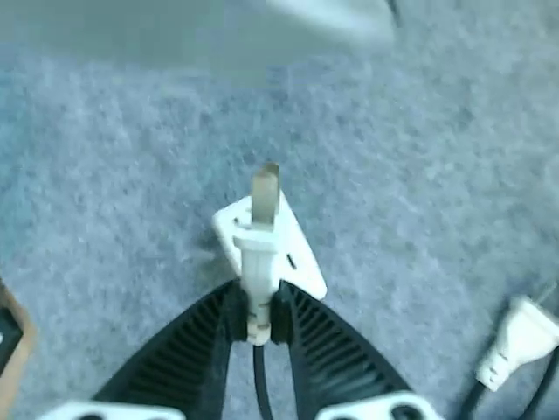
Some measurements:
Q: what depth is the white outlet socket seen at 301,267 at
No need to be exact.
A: Approx. 16 cm
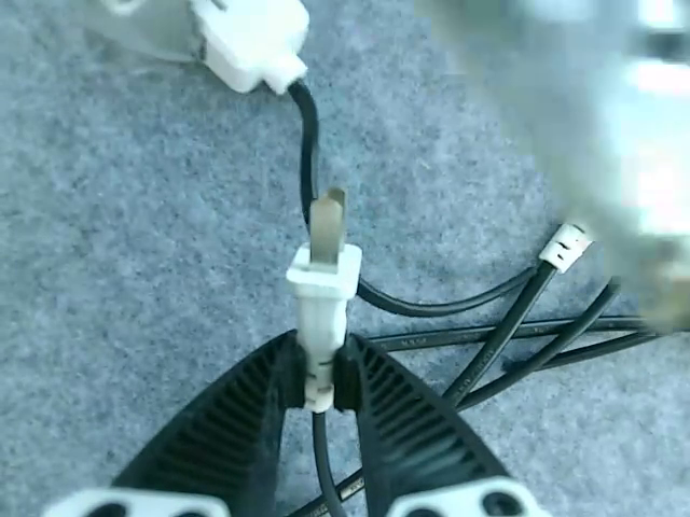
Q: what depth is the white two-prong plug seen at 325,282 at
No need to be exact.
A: Approx. 9 cm
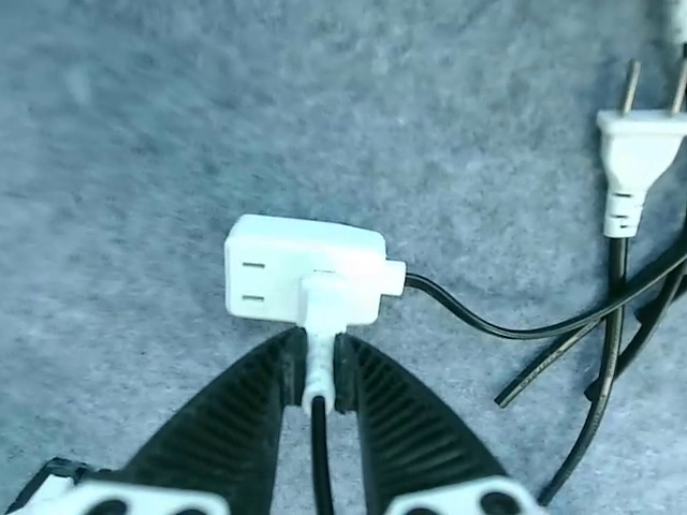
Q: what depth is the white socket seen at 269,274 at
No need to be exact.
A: Approx. 15 cm
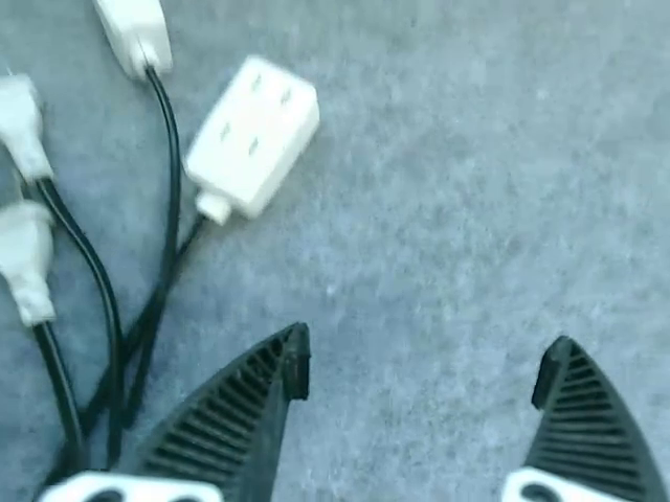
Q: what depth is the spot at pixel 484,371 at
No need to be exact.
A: Approx. 16 cm
